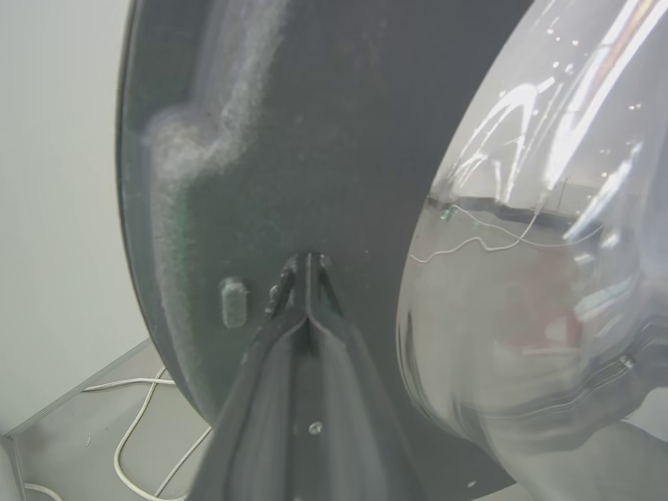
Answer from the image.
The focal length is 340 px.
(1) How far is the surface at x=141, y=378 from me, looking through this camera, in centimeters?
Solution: Its depth is about 80.2 cm.
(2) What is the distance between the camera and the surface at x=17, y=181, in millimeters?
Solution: 504 mm or so.
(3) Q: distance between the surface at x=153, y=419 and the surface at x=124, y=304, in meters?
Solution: Around 0.259 m, point to point.
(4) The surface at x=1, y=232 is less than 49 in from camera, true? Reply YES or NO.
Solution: YES
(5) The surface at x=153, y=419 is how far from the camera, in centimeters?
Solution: It's roughly 70.9 cm from the lens.
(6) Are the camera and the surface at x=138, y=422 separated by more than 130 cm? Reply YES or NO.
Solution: NO
